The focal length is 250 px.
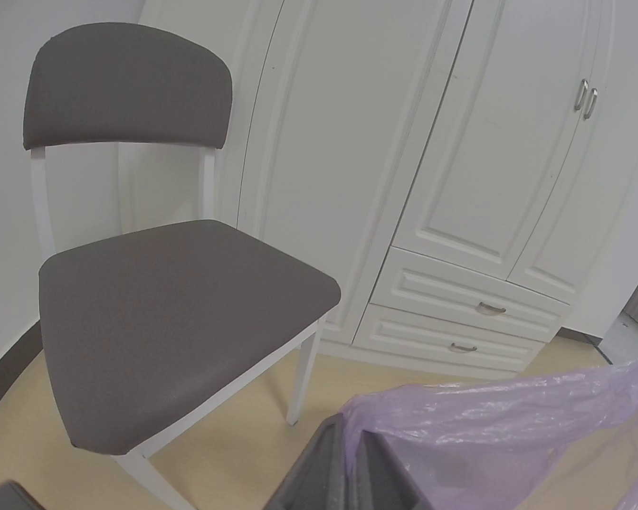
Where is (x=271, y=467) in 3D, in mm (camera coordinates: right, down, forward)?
(-124, 478, 435)

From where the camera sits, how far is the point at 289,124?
0.538 metres

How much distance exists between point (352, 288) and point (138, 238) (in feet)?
1.725

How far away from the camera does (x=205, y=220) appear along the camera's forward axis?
0.528m

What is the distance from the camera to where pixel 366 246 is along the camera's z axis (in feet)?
2.077

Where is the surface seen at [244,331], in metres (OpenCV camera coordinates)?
(-0.080, 0.079, 0.251)

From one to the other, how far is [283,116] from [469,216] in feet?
1.687

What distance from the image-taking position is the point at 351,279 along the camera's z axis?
67.6 cm

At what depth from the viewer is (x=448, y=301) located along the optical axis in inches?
26.30

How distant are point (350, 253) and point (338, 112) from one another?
1.125 feet

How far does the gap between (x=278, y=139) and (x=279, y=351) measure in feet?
1.515

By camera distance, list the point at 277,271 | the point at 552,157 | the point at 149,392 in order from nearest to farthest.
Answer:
1. the point at 149,392
2. the point at 277,271
3. the point at 552,157

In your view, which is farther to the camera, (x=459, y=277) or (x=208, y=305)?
(x=459, y=277)

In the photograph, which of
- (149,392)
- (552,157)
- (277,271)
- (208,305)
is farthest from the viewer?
(552,157)

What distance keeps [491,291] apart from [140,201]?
107.3 cm

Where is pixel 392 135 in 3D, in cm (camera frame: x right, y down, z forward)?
(15.9, -27.6, 52.4)

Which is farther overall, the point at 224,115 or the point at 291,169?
the point at 291,169

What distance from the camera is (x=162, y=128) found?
39.0 cm

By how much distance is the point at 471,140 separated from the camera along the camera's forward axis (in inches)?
19.73

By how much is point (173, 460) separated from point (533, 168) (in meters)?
1.144

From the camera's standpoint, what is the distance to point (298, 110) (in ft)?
1.717

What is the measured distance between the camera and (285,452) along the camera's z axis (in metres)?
0.476

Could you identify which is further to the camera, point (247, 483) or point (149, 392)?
point (247, 483)
